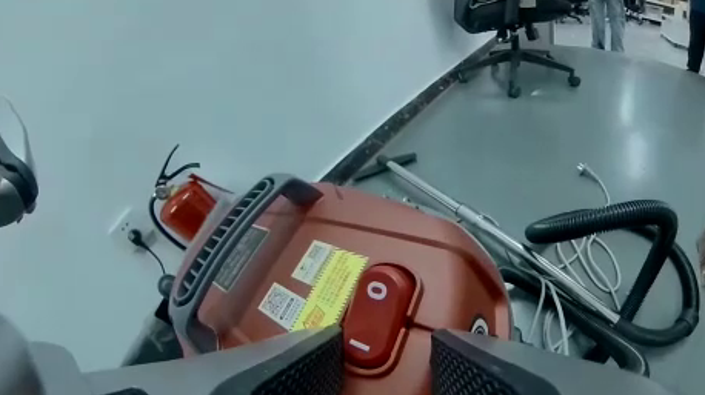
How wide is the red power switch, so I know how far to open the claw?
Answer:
3.4 cm
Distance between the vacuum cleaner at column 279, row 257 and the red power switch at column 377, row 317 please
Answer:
8.0 cm
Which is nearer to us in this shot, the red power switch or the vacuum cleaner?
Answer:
the red power switch
